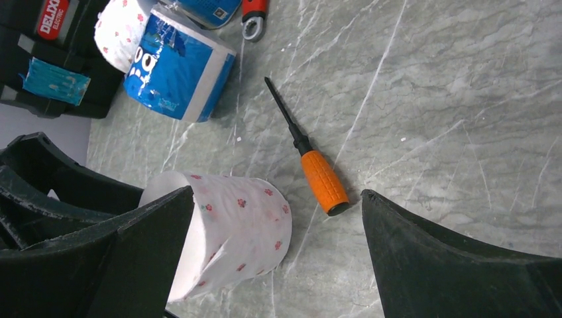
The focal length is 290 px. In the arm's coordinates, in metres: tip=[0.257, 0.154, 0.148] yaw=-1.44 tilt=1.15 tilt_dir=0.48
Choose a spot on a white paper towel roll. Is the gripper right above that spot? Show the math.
White paper towel roll: at (238, 232)
Spot straight below the gripper: (375, 198)
Offset right in the picture ~ -0.089 m
Offset up in the picture ~ -0.029 m
Picture right, in the arm's axes = (cos(yaw), sin(yaw)) = (cos(-1.44), sin(-1.44)) = (0.130, -0.991)
Picture up, in the arm's axes = (-sin(yaw), cos(yaw)) = (0.991, 0.130)
Move = offset right * picture right + offset up * picture up = -0.089 * (0.130, -0.991) + (-0.029) * (0.991, 0.130) = (-0.040, 0.084) m
Target = tip + move = (0.257, 0.154) + (-0.040, 0.084) = (0.217, 0.238) m
Distance to move = sqrt((-0.040)**2 + 0.084**2) = 0.093 m
Lined up (within 0.02 m)? 0.093 >= 0.02, so no
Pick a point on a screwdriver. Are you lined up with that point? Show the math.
Screwdriver: at (325, 183)
Spot straight below the gripper: (375, 198)
Offset right in the picture ~ -0.036 m
Offset up in the picture ~ 0.013 m
Picture right, in the arm's axes = (cos(yaw), sin(yaw)) = (cos(-1.44), sin(-1.44)) = (0.130, -0.991)
Picture up, in the arm's axes = (-sin(yaw), cos(yaw)) = (0.991, 0.130)
Move = offset right * picture right + offset up * picture up = -0.036 * (0.130, -0.991) + 0.013 * (0.991, 0.130) = (0.008, 0.037) m
Target = tip + move = (0.257, 0.154) + (0.008, 0.037) = (0.265, 0.191) m
Distance to move = sqrt(0.008**2 + 0.037**2) = 0.038 m
Lined up (within 0.02 m)? 0.038 >= 0.02, so no
